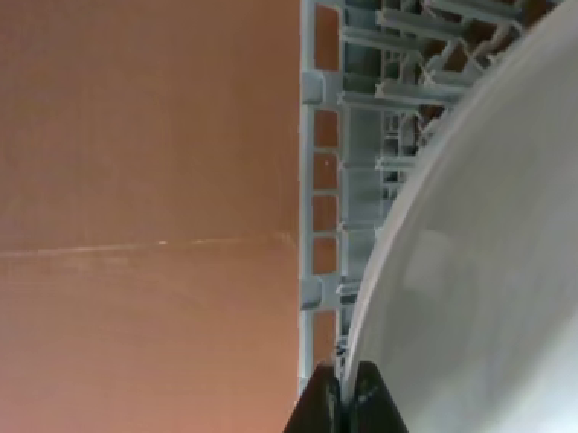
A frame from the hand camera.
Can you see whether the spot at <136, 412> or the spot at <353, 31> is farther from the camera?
The spot at <136, 412>
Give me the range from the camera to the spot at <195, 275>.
Approx. 61.2 cm
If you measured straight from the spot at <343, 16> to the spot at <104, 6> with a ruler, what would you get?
Approx. 26.8 cm
